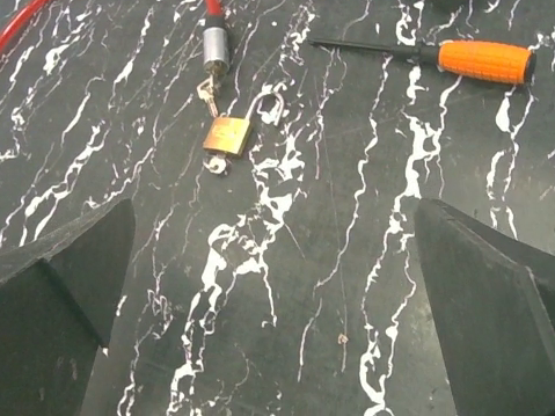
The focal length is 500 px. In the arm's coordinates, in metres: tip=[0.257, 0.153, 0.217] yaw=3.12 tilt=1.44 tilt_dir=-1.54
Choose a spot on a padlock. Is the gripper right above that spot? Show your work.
Padlock: at (228, 132)
Where the gripper would land: (402, 336)
Offset right in the picture ≈ -0.118 m
Offset up in the picture ≈ 0.171 m
Picture right, in the arm's axes = (cos(yaw), sin(yaw)) = (cos(3.12), sin(3.12)) = (-1.000, 0.022)
Picture up, in the arm's axes = (-sin(yaw), cos(yaw)) = (-0.022, -1.000)
Move = offset right * picture right + offset up * picture up = -0.118 * (-1.000, 0.022) + 0.171 * (-0.022, -1.000) = (0.114, -0.174) m
Goal = tip + move = (0.257, 0.153) + (0.114, -0.174) = (0.371, -0.021) m
Length of the move = sqrt(0.114^2 + (-0.174)^2) = 0.208 m
Lined up (within 0.02 m)? 0.208 >= 0.02, so no
